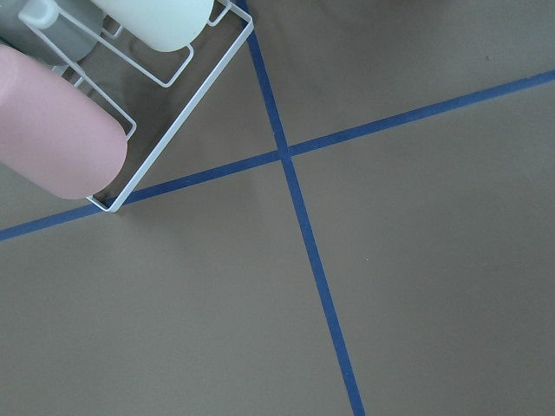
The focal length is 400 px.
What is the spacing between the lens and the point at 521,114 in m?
0.366

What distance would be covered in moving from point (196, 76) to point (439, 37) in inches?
9.12

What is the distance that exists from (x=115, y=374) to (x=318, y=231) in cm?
22.7

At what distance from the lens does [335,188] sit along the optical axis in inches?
14.60

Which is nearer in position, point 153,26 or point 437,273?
point 153,26

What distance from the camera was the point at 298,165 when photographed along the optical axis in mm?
375

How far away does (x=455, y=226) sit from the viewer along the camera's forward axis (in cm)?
36.1

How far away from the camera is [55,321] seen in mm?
375

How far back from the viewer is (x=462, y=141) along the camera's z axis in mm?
367

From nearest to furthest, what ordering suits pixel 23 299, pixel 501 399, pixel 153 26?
pixel 153 26
pixel 501 399
pixel 23 299

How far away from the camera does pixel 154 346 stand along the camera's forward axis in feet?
1.208

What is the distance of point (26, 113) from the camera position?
9.52 inches

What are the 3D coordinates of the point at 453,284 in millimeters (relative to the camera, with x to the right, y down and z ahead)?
(156, 66, 357)

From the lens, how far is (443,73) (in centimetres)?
37.4

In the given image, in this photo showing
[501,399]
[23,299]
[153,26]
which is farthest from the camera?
[23,299]

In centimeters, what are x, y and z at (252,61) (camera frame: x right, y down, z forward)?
(-2.4, -14.2, 38.6)

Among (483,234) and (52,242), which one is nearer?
(483,234)

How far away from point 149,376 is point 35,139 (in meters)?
0.229

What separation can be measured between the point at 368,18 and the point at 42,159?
306 millimetres

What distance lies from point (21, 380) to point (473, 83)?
0.501m

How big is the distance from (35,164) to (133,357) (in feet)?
0.640

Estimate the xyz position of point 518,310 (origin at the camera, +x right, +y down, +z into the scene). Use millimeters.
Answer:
(210, 88, 352)

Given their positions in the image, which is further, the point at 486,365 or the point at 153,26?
the point at 486,365
